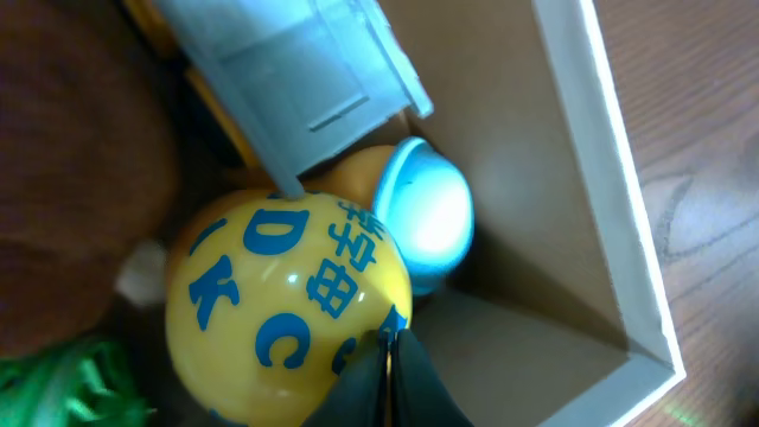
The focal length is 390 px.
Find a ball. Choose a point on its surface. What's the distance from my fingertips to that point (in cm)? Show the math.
Where the fingertips would meet: at (378, 350), depth ≈ 9.5 cm
Ball: at (288, 278), depth ≈ 8.9 cm
Ahead = object depth − fingertip depth = 8.9 − 9.5 = -0.6 cm
Right of the fingertips ≈ -2.1 cm
Down from the fingertips ≈ -1.9 cm
Straight-line distance = √(ahead² + right² + down²) = √((-0.6)² + (-2.1)² + (-1.9)²) = 2.9 cm
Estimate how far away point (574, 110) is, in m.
0.09
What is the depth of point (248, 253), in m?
0.09
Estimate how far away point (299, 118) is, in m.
0.09
